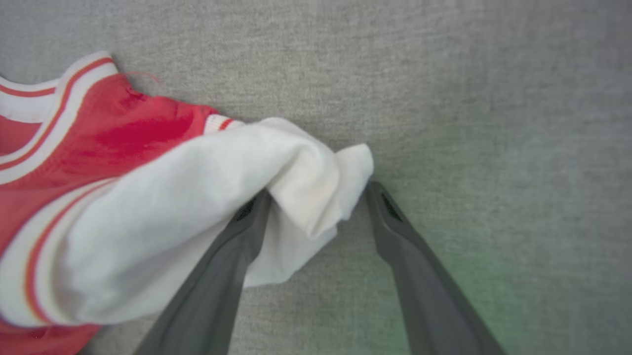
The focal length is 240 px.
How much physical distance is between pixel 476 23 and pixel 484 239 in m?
0.076

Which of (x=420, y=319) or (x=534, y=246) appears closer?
(x=420, y=319)

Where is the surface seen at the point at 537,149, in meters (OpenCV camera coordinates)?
(0.076, -0.009, 0.080)

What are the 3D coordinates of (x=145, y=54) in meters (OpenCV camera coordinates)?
(-0.081, -0.057, 0.111)

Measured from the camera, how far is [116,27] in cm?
11.6

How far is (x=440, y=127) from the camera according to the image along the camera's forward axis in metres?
0.085

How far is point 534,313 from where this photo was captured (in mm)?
84

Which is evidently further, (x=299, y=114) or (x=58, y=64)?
(x=58, y=64)

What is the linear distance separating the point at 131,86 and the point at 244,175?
3.29 inches

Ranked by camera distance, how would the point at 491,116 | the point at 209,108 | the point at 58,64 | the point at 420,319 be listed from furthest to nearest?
1. the point at 58,64
2. the point at 209,108
3. the point at 491,116
4. the point at 420,319

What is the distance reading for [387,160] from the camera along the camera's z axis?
0.090m

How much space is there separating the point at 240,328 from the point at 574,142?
0.153 m

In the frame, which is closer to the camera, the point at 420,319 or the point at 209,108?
the point at 420,319

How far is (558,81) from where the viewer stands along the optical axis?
0.252 feet

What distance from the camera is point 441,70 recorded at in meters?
0.084

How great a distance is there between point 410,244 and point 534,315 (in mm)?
60

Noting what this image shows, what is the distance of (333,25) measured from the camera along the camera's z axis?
0.091 metres

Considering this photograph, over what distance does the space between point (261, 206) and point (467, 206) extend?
0.075 meters

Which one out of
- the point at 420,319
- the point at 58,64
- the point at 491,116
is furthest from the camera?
the point at 58,64

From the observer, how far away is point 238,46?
100 millimetres

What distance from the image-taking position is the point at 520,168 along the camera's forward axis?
0.266 feet

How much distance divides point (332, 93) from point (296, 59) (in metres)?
0.020

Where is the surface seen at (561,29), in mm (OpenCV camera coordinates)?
(83, -49, 76)
